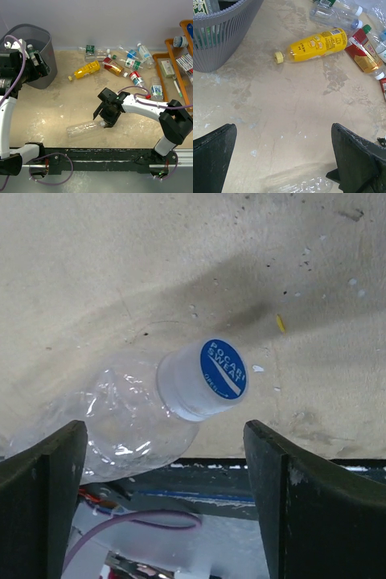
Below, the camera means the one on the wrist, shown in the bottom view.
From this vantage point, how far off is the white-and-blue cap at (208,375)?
0.126m
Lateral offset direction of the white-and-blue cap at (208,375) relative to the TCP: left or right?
Right
